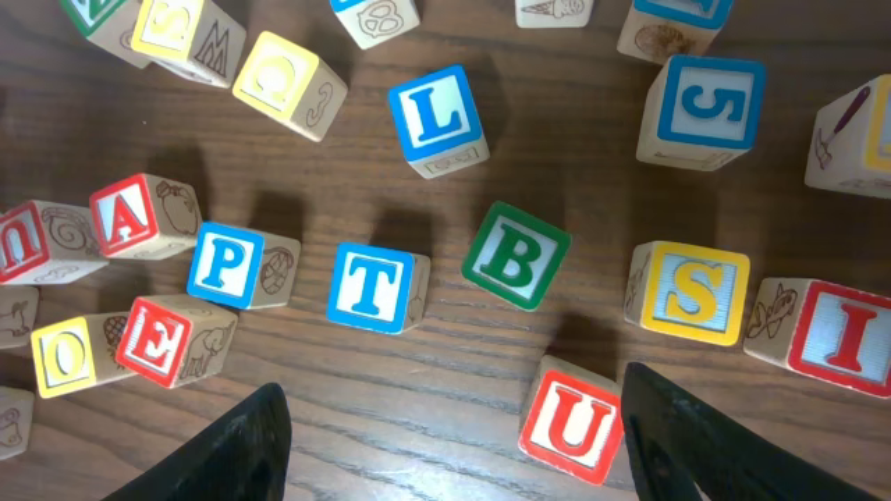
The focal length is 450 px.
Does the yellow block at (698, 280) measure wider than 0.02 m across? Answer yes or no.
Yes.
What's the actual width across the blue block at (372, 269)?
I'd estimate 0.030 m.
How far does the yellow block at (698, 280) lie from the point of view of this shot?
Its depth is about 0.146 m.
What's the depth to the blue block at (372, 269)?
Roughly 0.167 m from the viewpoint.
